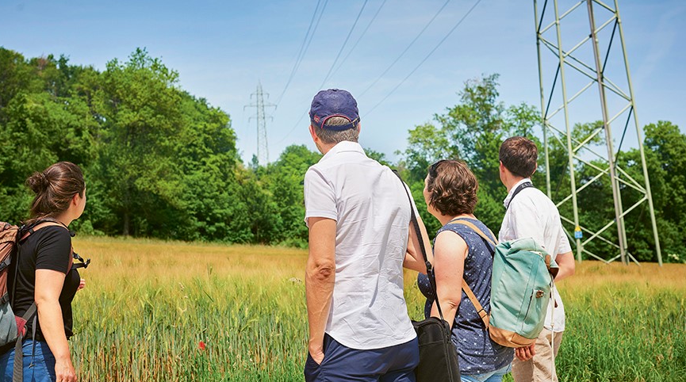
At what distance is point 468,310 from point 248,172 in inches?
2089

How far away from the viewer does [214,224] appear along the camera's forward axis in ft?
148

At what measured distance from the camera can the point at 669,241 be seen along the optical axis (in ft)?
125

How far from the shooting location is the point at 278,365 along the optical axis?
15.6 ft

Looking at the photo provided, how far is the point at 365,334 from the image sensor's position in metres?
2.11

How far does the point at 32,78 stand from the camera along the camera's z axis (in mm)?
45661

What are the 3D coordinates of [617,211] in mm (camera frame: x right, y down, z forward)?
(7027, 518, 15268)

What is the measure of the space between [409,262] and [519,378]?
4.15ft

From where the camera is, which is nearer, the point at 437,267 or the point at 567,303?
the point at 437,267

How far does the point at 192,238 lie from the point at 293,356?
40.5 meters

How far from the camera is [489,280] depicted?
272cm

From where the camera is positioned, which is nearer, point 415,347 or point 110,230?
point 415,347

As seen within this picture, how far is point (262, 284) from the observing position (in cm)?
724

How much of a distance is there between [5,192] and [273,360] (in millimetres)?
37714

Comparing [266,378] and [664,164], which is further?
[664,164]

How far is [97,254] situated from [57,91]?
4476 cm

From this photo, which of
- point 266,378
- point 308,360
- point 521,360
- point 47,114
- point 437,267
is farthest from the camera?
point 47,114

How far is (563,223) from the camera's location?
112ft

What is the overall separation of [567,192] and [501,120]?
655 centimetres

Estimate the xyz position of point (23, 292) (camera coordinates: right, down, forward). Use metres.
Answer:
(-1.37, 0.44, 2.55)

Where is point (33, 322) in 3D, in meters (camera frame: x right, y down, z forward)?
(-1.30, 0.55, 2.51)

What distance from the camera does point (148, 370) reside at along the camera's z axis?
4.63m

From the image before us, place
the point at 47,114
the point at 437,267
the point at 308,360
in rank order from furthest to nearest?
the point at 47,114 > the point at 437,267 > the point at 308,360
